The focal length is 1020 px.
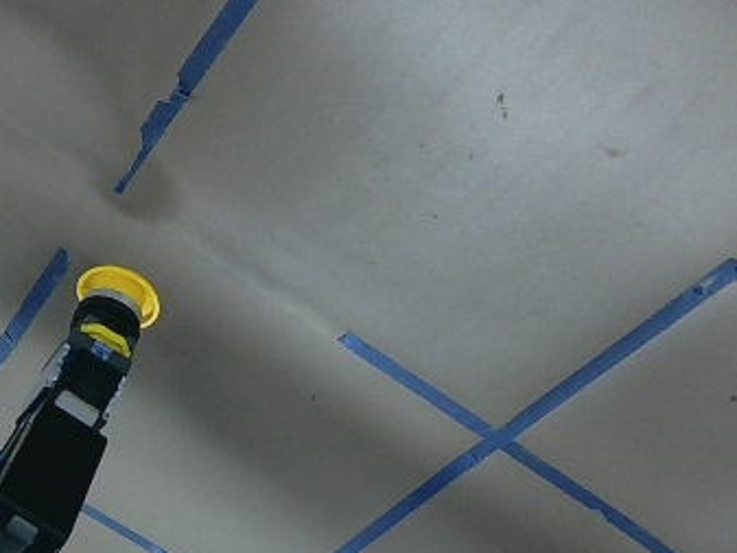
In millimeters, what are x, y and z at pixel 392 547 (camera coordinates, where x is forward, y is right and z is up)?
(626, 14, -163)

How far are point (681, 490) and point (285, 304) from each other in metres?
0.230

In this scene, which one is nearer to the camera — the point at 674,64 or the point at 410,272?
the point at 674,64

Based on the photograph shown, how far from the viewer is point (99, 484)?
24.89 inches

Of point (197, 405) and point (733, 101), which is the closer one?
point (733, 101)

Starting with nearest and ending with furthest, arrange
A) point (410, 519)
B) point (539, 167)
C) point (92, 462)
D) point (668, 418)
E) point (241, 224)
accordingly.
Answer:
point (92, 462), point (539, 167), point (241, 224), point (668, 418), point (410, 519)

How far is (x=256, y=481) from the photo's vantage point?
0.608m

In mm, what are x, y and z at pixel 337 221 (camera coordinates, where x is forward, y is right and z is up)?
(480, -15, 26)

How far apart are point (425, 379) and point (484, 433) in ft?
0.154

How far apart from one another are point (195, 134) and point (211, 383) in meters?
0.161

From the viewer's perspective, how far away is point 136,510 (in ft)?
2.112

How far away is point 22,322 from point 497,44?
30.6 centimetres

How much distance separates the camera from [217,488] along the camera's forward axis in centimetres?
61.7

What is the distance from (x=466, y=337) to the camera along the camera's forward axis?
0.513 m

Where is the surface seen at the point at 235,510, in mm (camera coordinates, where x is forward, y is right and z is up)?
(628, -82, -144)

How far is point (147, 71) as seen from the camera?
1.456 feet

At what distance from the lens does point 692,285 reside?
18.71 inches

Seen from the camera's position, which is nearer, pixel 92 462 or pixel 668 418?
pixel 92 462

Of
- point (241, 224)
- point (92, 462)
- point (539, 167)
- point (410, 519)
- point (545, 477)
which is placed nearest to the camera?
point (92, 462)

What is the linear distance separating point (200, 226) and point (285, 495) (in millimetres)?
197

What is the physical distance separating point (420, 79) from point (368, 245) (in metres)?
0.092

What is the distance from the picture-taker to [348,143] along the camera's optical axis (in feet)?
1.485

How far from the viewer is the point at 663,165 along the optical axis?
0.439 metres
